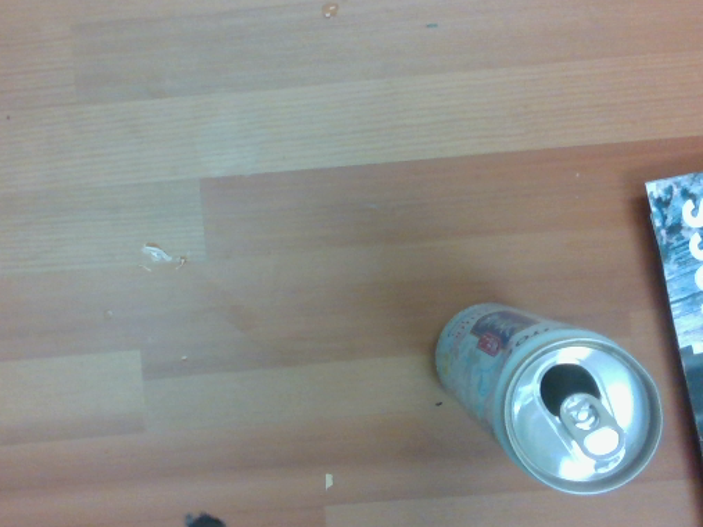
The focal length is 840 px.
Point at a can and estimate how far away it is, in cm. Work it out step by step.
Pixel: (551, 398)
Edge pixels: (503, 447), (597, 334)
Size in the image = sqrt((597 - 503)^2 + (447 - 334)^2) = 147 px
Real size ≈ 5.0 cm
Depth = focal length * real size / size in the image = 840 * 5.0 / 147 = 28.6 cm
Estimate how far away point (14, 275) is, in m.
0.436
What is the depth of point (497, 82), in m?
0.435
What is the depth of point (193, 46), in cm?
43.8
